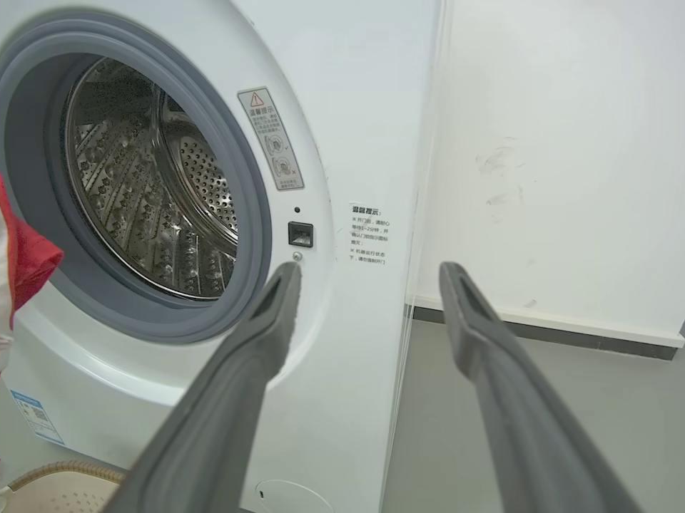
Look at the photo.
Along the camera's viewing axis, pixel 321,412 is 38.2 cm out.
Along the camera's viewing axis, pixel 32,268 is 23.5 cm out.
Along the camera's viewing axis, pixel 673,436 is 63.7 cm out.
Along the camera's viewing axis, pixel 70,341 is 48.5 cm out.
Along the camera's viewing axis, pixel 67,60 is 35.2 cm out.
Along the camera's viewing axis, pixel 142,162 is 72.1 cm out.
